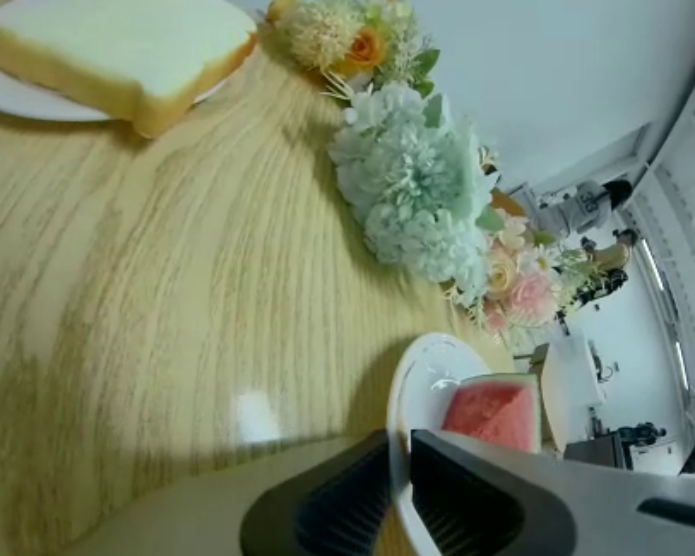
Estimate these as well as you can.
Find the depth of the surface at (581, 443). No need to be exact.
Answer: 1.62 m
How far back from the lens is the surface at (531, 142)? No need to be exact.
Answer: 1.59 m
Out of the surface at (415, 308) and the surface at (228, 447), which one is the farther away?
Answer: the surface at (415, 308)
The surface at (202, 384) is how far from the camera? No need to be exact.
Answer: 0.08 m
